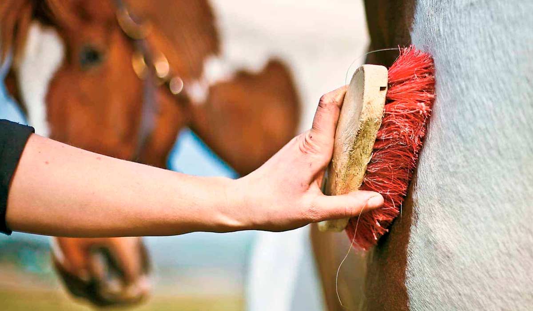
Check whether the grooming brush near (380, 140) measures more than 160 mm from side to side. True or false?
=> False
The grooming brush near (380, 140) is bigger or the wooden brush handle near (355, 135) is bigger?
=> grooming brush
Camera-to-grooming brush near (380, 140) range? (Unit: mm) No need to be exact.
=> 742
